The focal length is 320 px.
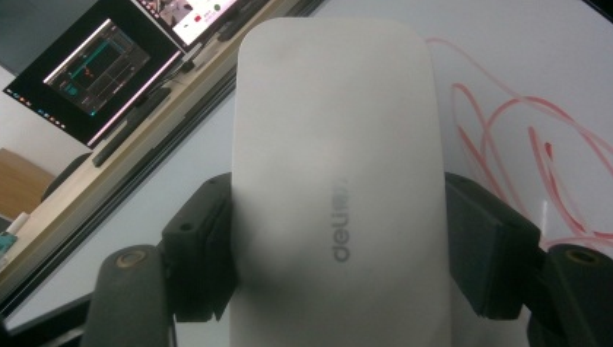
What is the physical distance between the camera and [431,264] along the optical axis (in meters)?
0.084

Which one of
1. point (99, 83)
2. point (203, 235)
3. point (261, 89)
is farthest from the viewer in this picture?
point (99, 83)

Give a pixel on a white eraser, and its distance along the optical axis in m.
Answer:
(334, 180), 0.087 m

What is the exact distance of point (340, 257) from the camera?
0.275 ft

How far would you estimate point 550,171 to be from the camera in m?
0.117

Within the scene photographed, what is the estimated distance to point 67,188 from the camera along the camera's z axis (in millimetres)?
1330

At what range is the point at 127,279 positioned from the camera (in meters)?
0.060

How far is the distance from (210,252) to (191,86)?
126.5 cm

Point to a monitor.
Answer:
[105, 64]

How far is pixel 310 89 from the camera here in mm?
91

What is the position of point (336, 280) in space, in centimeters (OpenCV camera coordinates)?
(0.8, 2.8, 8.3)

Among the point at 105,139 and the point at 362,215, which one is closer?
the point at 362,215

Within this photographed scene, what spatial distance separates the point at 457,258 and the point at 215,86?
124.3cm

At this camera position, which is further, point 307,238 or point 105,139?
point 105,139

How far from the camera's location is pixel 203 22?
56.93 inches

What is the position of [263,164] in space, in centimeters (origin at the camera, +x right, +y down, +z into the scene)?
(-1.2, -0.3, 8.8)

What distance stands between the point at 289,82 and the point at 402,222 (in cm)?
5.0

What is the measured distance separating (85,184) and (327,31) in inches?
55.25

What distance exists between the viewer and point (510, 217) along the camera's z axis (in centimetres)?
7.0

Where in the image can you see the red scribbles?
(536,146)
